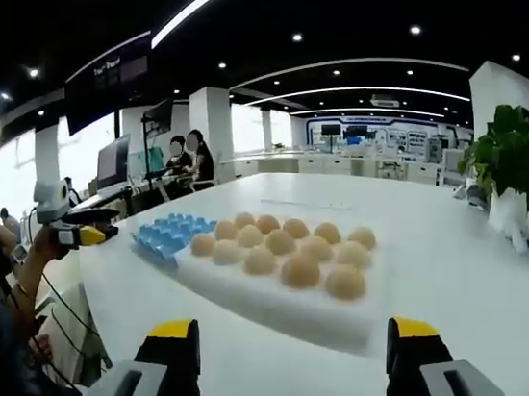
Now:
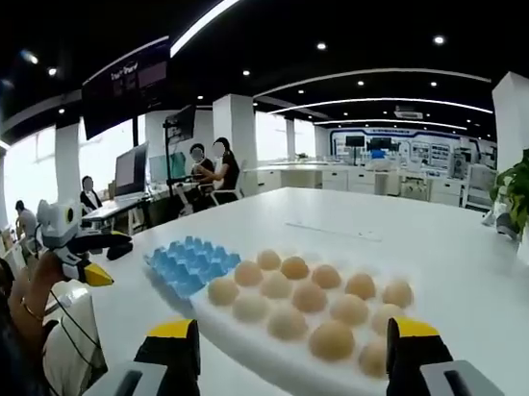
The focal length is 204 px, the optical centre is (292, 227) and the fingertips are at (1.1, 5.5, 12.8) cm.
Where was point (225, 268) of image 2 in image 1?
[205, 232]
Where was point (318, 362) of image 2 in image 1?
[288, 289]
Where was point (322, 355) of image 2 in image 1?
[291, 283]
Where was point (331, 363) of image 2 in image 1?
[299, 289]
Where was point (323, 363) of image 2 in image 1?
[292, 290]
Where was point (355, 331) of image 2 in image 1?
[321, 266]
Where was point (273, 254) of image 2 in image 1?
[249, 215]
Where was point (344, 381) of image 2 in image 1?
[313, 304]
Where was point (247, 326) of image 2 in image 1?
[225, 268]
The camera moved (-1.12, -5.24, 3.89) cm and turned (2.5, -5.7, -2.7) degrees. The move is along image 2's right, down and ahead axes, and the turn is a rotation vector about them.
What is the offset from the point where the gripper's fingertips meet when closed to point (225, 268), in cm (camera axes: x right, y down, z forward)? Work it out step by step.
Same point in image 1: (205, 232)
Lens distortion: too large to triangulate
Depth by eye ≈ 34.0 cm
Right of the camera ≈ -11.9 cm
Down from the camera ≈ 7.3 cm
Offset = (right, down, depth) - fingertips = (-11.9, 7.3, 34.0) - (1.1, 5.5, 12.8) = (-13.0, 1.8, 21.2) cm
Is that point where the fingertips would close? no
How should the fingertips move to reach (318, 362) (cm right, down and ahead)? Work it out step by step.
Same point in image 1: (288, 289)
Lens distortion: too large to triangulate
Depth by eye ≈ 15.7 cm
Right of the camera ≈ 2.4 cm
Down from the camera ≈ 12.5 cm
Offset = (right, down, depth) - fingertips = (2.4, 12.5, 15.7) - (1.1, 5.5, 12.8) = (1.3, 7.0, 2.9) cm
Is that point where the fingertips would close? no
